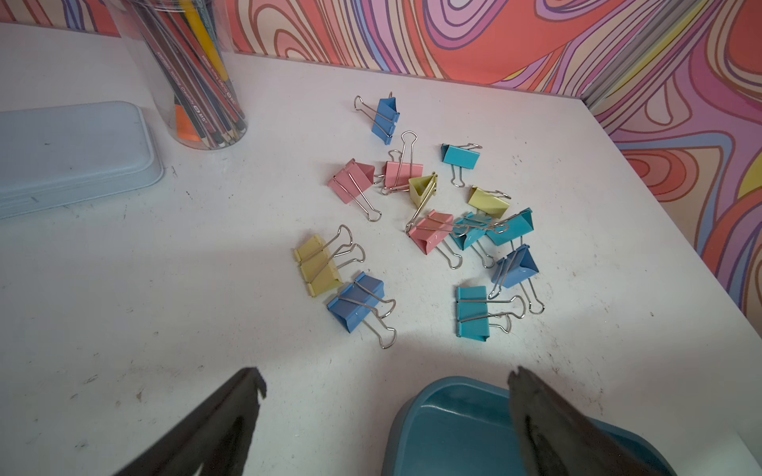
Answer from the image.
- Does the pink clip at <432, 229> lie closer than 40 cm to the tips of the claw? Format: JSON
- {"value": true}
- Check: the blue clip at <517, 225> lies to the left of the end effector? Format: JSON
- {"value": false}
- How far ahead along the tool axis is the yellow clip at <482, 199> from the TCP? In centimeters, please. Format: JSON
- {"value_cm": 28.6}
